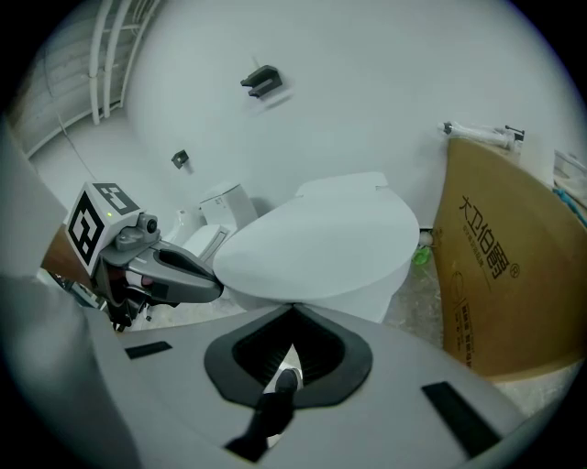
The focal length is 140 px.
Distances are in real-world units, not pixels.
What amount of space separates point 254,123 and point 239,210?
545mm

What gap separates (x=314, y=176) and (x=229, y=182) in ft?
1.811

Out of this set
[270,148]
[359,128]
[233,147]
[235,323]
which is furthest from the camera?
[233,147]

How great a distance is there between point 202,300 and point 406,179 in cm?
89.0

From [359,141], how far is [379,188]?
294 millimetres

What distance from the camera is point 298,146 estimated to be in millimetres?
684

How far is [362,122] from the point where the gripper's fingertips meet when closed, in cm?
75.8

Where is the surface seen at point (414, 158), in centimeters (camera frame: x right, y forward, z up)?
(57.1, 48.7, 37.8)

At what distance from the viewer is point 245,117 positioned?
2.132 feet

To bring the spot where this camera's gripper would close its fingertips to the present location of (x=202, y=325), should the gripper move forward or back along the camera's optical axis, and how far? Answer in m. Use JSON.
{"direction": "back", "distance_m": 0.047}

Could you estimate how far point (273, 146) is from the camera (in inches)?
28.87

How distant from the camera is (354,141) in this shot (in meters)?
0.563

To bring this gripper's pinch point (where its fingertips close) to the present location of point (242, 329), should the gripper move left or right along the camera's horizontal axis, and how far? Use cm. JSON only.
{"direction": "left", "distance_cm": 2.1}

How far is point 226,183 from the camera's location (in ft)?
2.709

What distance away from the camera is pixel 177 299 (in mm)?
109

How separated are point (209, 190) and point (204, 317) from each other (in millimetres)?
943

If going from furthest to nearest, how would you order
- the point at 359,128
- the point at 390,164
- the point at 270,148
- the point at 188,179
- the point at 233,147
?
1. the point at 188,179
2. the point at 233,147
3. the point at 270,148
4. the point at 390,164
5. the point at 359,128

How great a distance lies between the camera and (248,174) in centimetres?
95.5

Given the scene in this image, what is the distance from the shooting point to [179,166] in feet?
3.458

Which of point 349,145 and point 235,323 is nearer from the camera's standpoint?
point 235,323

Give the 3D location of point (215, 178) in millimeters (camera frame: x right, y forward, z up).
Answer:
(-733, 1117, 541)

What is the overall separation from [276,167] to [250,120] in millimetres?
329

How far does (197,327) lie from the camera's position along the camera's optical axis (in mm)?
57

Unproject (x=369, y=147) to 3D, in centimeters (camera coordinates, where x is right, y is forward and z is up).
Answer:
(35.9, 55.3, 43.4)

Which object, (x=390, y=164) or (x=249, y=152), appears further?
(x=249, y=152)

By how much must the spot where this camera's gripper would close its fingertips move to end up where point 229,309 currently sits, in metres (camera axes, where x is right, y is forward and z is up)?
(-0.453, 0.758, -0.461)
